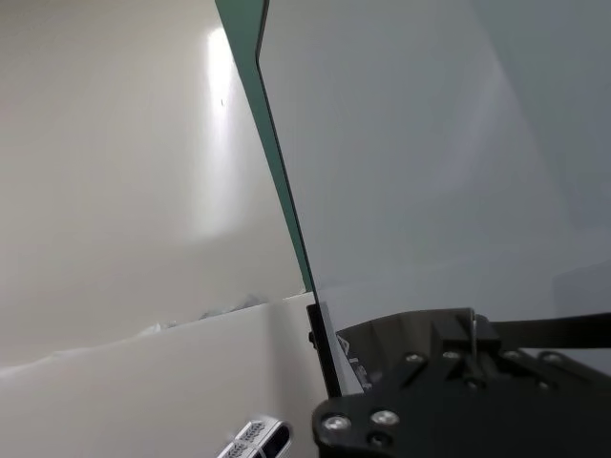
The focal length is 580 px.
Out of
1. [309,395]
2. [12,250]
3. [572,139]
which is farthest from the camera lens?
[12,250]

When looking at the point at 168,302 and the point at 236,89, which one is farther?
the point at 236,89

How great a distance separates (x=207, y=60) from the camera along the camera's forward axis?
4.820 feet

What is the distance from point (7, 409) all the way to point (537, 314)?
36.57 inches

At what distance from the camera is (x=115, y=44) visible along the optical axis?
1.451 metres

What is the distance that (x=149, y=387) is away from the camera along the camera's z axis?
3.308 feet

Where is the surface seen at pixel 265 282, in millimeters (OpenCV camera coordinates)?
(-109, 104, 1300)

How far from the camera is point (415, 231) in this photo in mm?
465

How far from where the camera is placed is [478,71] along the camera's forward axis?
12.94 inches

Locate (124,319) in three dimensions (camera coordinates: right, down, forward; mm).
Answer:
(-404, 175, 1238)

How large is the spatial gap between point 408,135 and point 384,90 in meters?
0.050

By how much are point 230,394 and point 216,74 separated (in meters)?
0.818

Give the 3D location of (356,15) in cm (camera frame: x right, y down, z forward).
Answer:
(3.5, -18.4, 48.3)

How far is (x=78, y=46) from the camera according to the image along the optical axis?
4.709 ft

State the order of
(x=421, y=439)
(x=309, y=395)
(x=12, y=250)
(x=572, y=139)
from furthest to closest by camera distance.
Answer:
(x=12, y=250) > (x=309, y=395) > (x=572, y=139) > (x=421, y=439)

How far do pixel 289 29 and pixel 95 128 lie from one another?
838mm

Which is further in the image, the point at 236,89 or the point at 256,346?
the point at 236,89

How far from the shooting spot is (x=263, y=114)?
55.87 inches

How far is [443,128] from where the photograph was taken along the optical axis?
1.252 ft

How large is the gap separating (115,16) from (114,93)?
22.0 cm

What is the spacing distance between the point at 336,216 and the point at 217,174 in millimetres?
747

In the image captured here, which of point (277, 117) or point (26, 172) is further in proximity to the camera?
point (26, 172)

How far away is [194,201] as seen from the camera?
134.2cm
